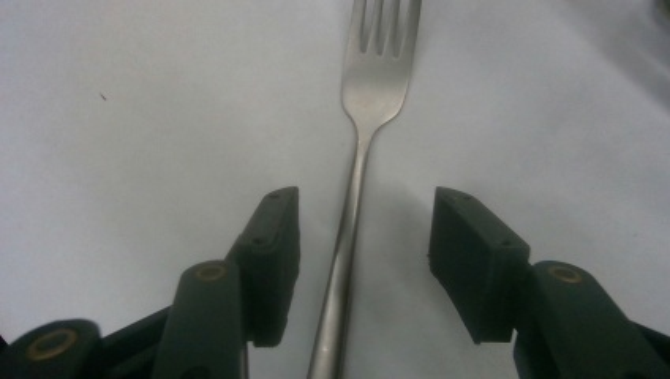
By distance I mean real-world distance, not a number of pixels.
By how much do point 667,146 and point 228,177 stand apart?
0.154 meters

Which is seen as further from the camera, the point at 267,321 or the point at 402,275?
the point at 402,275

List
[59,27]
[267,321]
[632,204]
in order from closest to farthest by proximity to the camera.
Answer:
[267,321] < [632,204] < [59,27]

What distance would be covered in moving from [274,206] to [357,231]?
0.153 ft

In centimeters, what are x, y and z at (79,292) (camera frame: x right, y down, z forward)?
(-10.2, 4.2, 13.7)

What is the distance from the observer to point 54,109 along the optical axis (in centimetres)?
13.8

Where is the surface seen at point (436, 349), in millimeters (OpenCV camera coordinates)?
(37, 58, 123)

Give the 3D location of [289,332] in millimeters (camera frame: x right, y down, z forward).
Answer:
(-17, 54, 129)

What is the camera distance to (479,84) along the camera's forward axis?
12.1 cm

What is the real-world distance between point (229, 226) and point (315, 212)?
33 millimetres

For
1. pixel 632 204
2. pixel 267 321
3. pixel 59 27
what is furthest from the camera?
pixel 59 27

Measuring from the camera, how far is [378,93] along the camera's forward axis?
0.407 feet

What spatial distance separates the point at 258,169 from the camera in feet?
0.425

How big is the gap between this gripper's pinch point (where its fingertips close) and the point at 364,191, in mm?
15

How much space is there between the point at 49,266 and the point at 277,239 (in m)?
0.124

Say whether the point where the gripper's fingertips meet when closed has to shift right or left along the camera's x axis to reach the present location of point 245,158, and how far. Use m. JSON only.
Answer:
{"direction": "left", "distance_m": 0.042}

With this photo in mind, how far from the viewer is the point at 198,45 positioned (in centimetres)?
13.2

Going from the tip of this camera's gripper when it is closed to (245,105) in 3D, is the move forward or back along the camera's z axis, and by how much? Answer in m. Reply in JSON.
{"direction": "forward", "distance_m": 0.018}

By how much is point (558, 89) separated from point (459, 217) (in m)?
0.074

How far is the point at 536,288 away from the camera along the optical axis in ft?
0.204

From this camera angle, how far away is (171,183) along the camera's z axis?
133mm

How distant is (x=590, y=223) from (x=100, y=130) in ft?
0.609

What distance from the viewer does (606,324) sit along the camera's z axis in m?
0.052

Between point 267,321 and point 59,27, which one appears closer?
point 267,321

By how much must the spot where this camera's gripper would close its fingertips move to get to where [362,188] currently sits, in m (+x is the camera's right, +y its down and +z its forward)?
(0.001, -0.007, 0.013)

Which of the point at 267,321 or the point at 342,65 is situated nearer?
the point at 267,321

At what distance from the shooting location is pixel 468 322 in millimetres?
76
